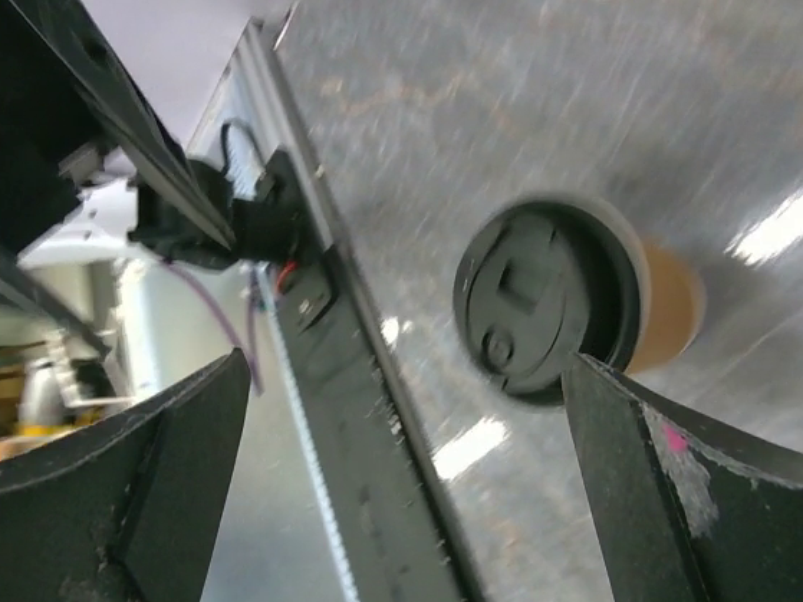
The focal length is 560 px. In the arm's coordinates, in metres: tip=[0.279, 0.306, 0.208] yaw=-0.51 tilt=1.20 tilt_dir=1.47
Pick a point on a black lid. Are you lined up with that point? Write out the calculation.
Black lid: at (548, 286)
Spot straight below the gripper: (683, 370)
Gap right in the image ≈ -0.007 m
Gap up in the image ≈ 0.031 m
Image right, in the arm's axes = (cos(yaw), sin(yaw)) = (cos(-0.51), sin(-0.51)) = (0.873, -0.488)
Image up, in the arm's axes = (-sin(yaw), cos(yaw)) = (0.488, 0.873)
Move = gap right · image right + gap up · image up = -0.007 · (0.873, -0.488) + 0.031 · (0.488, 0.873) = (0.009, 0.030) m
Target = tip + move = (0.279, 0.306) + (0.009, 0.030) = (0.288, 0.336) m
Length of the move = √(0.009² + 0.030²) = 0.031 m
Lined up (within 0.02 m)? 0.031 ≥ 0.02, so no
